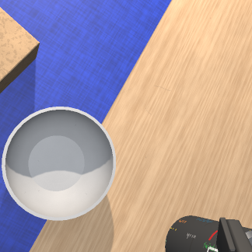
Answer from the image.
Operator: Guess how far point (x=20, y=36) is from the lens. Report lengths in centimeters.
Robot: 32.5 cm
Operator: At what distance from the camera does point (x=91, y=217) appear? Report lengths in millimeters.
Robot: 375 mm
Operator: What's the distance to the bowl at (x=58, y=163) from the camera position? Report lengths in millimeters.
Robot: 366 mm
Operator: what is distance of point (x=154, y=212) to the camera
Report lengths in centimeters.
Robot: 39.9 cm
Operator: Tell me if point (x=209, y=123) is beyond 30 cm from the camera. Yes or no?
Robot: yes
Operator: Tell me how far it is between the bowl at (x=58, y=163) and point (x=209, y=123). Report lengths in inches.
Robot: 7.8 in
